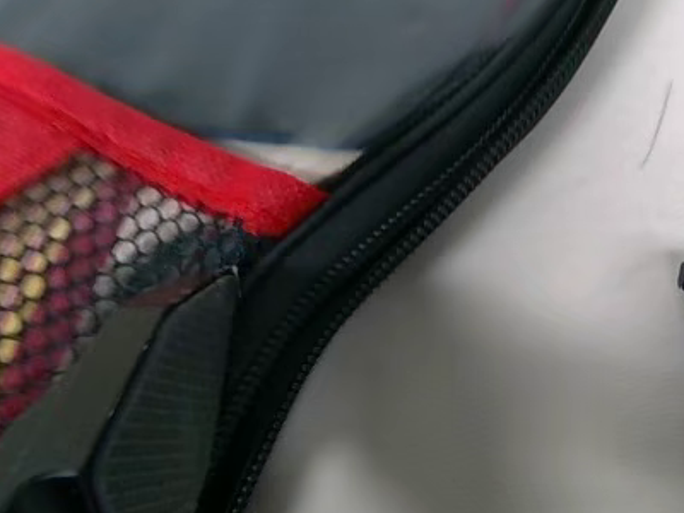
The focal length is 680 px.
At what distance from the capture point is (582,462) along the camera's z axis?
10.0cm

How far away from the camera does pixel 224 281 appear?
93 mm

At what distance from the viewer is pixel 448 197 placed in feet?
0.343

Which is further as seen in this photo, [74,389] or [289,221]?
[289,221]

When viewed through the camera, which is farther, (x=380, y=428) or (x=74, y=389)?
(x=380, y=428)

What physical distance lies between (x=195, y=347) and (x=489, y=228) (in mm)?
54

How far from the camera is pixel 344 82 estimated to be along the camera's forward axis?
0.112 meters

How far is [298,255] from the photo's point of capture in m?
0.101

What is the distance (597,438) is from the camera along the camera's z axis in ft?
0.328

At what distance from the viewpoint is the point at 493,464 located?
104 mm

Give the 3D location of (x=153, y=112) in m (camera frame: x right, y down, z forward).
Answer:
(-0.034, -0.026, 0.123)

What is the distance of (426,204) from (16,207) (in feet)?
0.234

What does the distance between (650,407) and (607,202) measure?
0.033 metres

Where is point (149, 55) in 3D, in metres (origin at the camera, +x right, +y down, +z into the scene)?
(-0.037, -0.039, 0.130)

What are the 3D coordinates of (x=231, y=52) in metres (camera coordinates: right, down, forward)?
(-0.020, -0.038, 0.125)

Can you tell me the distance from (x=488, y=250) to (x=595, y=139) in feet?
0.087

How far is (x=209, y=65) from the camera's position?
125 millimetres

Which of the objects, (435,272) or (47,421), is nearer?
(47,421)

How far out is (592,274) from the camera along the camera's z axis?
0.106m

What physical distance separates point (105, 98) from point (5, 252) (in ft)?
0.102
